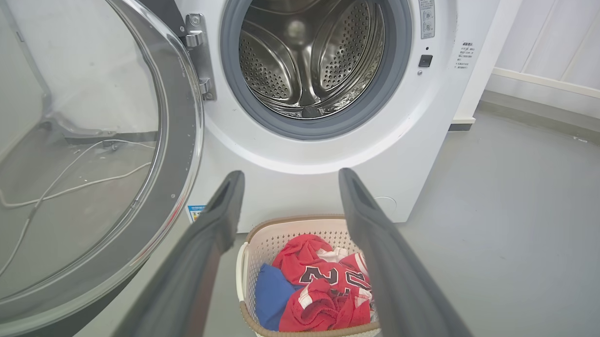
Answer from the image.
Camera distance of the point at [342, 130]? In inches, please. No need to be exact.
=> 20 inches
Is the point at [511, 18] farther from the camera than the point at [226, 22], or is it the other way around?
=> the point at [511, 18]
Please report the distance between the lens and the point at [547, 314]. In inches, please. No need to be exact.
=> 21 inches
